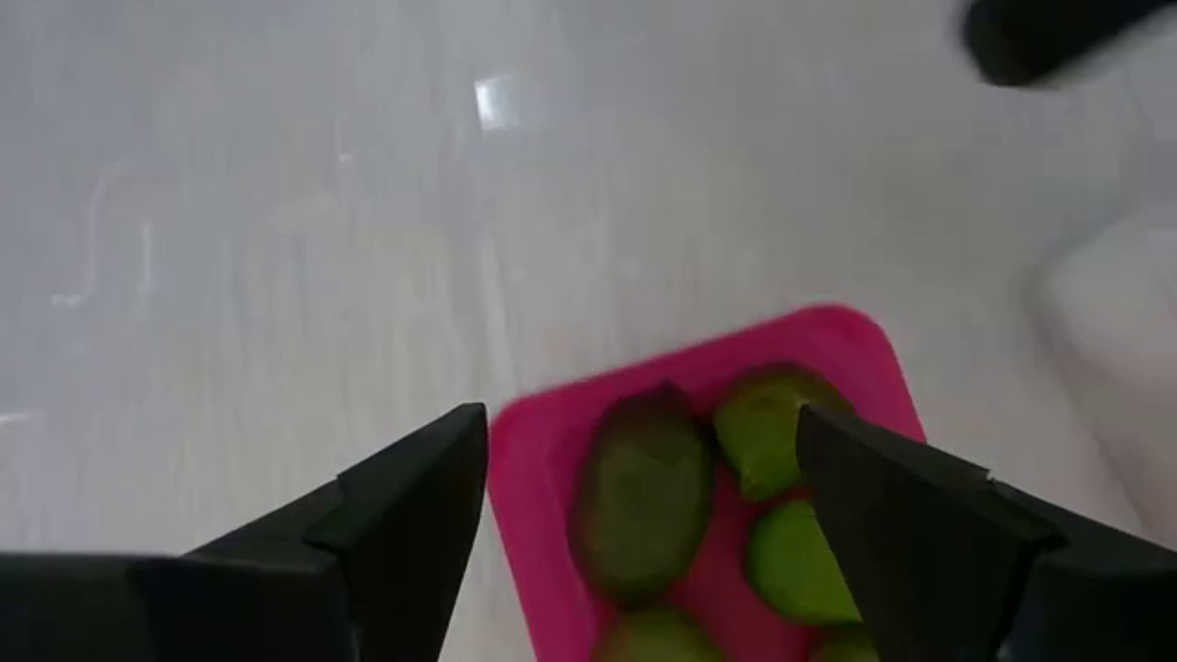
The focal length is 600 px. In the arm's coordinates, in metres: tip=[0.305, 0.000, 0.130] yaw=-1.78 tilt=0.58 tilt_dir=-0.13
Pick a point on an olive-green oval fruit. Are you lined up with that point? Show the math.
Olive-green oval fruit: at (644, 488)
Spot straight below the gripper: (638, 455)
Offset right in the image: about 0.002 m
Offset up in the image: about -0.010 m
Image right, in the arm's axes = (cos(yaw), sin(yaw)) = (cos(-1.78), sin(-1.78)) = (-0.208, -0.978)
Image up, in the arm's axes = (-sin(yaw), cos(yaw)) = (0.978, -0.208)
Move = offset right * image right + offset up * image up = 0.002 * (-0.208, -0.978) + (-0.010) * (0.978, -0.208) = (-0.010, 0.000) m
Goal = tip + move = (0.305, 0.000) + (-0.010, 0.000) = (0.295, 0.000) m
Length of the move = sqrt((-0.010)^2 + 0.000^2) = 0.010 m
Lined up (within 0.02 m)? 0.010 < 0.02, so yes
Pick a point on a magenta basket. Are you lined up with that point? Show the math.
Magenta basket: at (828, 337)
Spot straight below the gripper: (638, 455)
Offset right in the image: about 0.063 m
Offset up in the image: about 0.038 m
Image right, in the arm's axes = (cos(yaw), sin(yaw)) = (cos(-1.78), sin(-1.78)) = (-0.208, -0.978)
Image up, in the arm's axes = (-sin(yaw), cos(yaw)) = (0.978, -0.208)
Move = offset right * image right + offset up * image up = 0.063 * (-0.208, -0.978) + 0.038 * (0.978, -0.208) = (0.024, -0.070) m
Goal = tip + move = (0.305, 0.000) + (0.024, -0.070) = (0.329, -0.070) m
Length of the move = sqrt(0.024^2 + (-0.070)^2) = 0.074 m
Lined up (within 0.02 m)? 0.074 >= 0.02, so no
